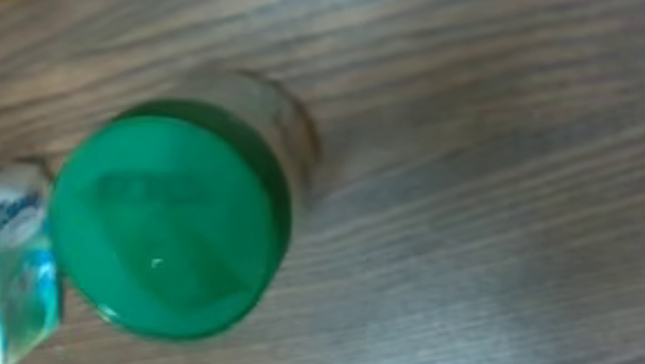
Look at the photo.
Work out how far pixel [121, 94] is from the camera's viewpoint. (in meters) 0.269 meters
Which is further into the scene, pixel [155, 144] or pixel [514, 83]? pixel [514, 83]
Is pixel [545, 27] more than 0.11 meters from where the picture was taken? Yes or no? yes
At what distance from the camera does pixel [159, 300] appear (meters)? 0.198 meters
